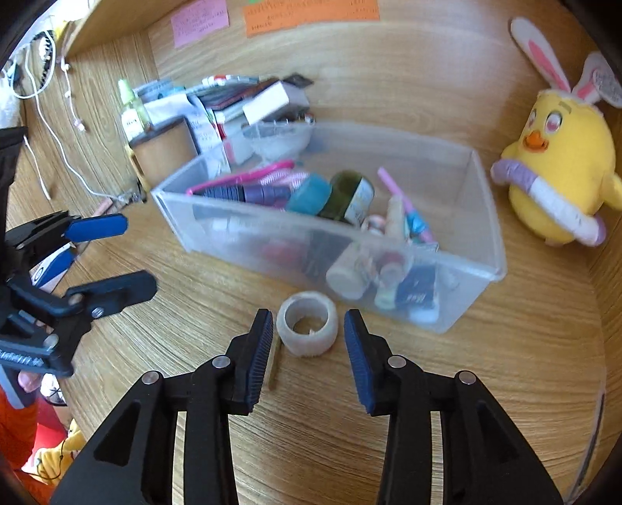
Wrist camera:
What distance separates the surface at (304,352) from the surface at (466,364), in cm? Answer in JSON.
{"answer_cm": 11.1}
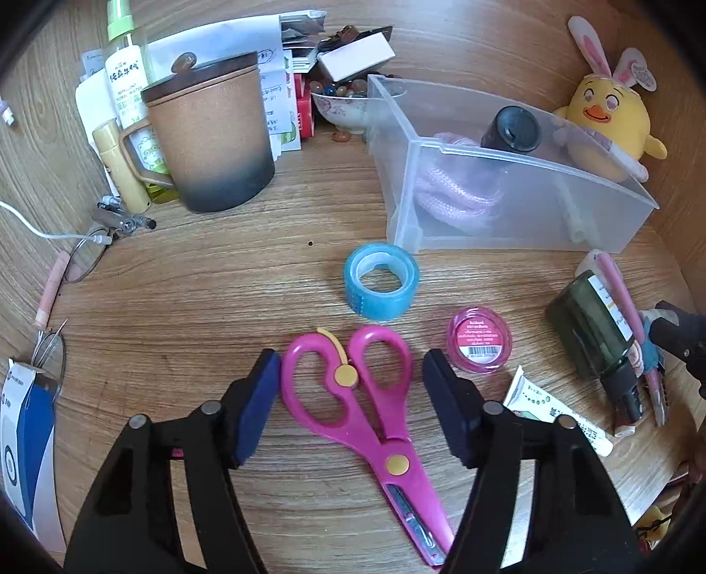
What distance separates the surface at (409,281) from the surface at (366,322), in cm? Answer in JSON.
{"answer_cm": 3.0}
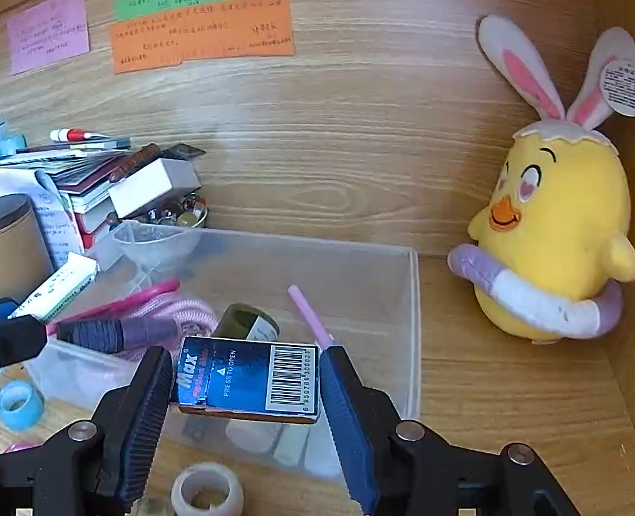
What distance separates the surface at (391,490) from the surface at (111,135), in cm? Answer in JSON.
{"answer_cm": 46.9}
